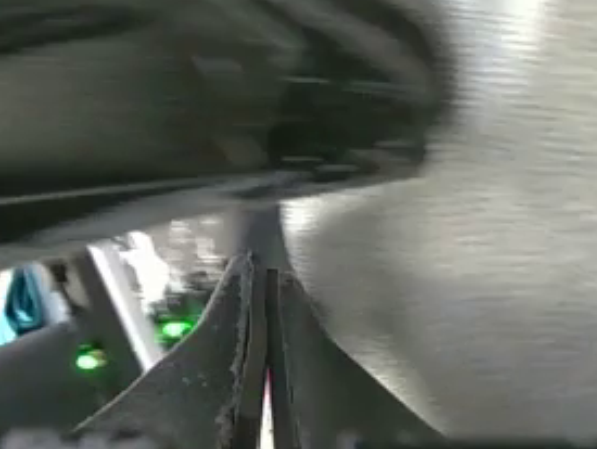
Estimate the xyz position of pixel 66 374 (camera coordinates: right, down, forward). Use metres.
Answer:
(-0.099, 0.064, 0.365)

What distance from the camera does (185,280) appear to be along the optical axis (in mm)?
250

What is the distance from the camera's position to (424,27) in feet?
0.32

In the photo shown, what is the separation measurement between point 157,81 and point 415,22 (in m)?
0.03

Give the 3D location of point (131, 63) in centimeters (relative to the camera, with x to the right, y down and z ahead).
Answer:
(-1.7, -1.7, 8.6)

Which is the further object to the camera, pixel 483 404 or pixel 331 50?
pixel 483 404

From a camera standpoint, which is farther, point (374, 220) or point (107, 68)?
point (374, 220)

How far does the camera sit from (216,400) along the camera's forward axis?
0.09m

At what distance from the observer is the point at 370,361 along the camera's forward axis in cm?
14.8

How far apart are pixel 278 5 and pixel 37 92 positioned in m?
0.03

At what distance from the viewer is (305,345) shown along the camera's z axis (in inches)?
4.03

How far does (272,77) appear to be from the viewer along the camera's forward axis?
0.292ft

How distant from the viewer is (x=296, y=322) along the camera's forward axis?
112 millimetres

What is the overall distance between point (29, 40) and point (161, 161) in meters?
0.02

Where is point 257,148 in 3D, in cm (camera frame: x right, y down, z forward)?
(-0.5, -0.8, 9.3)

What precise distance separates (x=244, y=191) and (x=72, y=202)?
0.02 meters

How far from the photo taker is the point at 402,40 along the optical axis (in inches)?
3.52

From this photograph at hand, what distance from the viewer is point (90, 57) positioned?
0.09 m

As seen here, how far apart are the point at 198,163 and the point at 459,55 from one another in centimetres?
3.2

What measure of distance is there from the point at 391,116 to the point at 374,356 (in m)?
0.06

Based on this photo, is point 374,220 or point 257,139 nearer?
point 257,139
